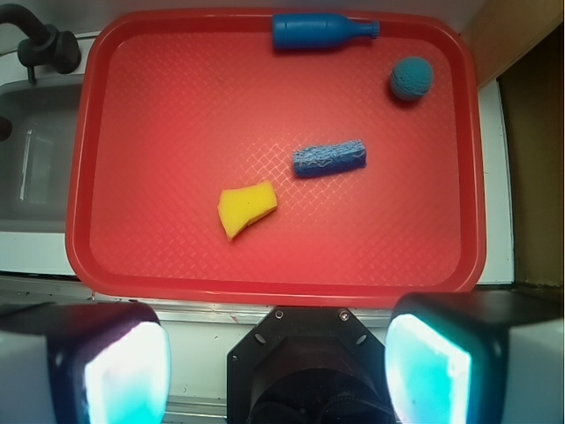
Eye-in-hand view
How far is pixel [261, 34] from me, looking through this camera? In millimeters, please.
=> 309 millimeters
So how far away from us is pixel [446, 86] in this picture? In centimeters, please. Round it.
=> 30 centimeters
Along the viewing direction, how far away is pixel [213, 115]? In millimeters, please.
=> 301 millimeters
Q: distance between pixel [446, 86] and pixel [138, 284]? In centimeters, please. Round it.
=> 38 centimeters
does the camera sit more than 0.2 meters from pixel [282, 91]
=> yep
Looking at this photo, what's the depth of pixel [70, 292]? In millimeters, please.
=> 297 millimeters
